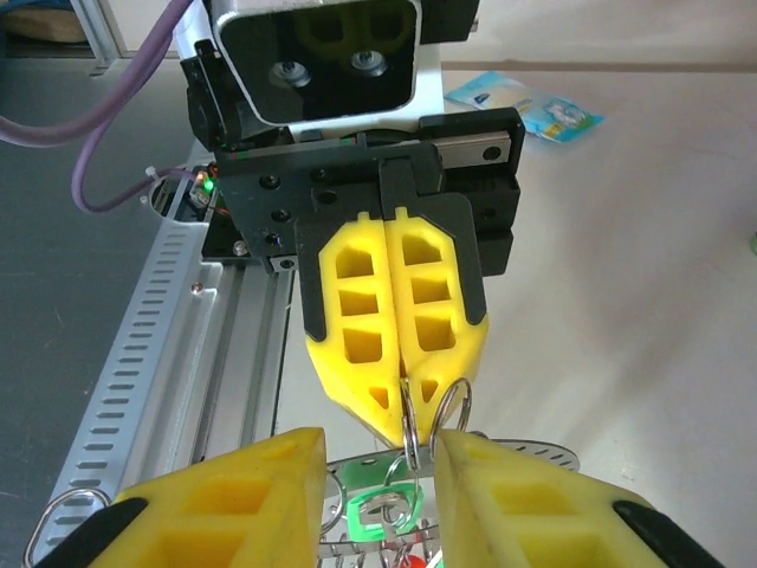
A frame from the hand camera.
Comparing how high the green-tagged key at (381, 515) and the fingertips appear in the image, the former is lower.
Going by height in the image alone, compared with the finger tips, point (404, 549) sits lower.
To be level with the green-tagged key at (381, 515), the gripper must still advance 0.017 meters.
